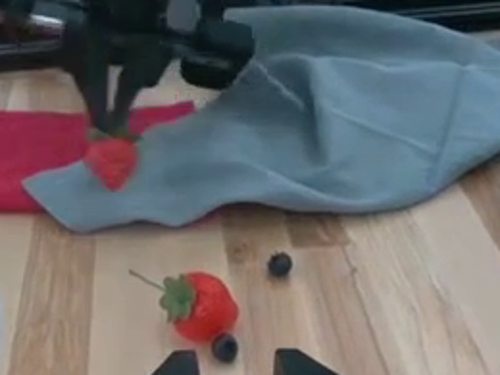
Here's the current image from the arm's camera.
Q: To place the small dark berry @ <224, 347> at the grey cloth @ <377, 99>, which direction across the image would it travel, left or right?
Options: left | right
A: right
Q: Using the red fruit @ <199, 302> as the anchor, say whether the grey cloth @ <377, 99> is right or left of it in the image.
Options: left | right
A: right
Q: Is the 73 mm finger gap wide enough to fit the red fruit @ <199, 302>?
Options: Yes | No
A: Yes
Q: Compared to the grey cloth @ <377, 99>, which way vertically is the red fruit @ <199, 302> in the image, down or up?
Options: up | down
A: down
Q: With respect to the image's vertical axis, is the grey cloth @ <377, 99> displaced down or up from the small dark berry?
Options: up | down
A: up
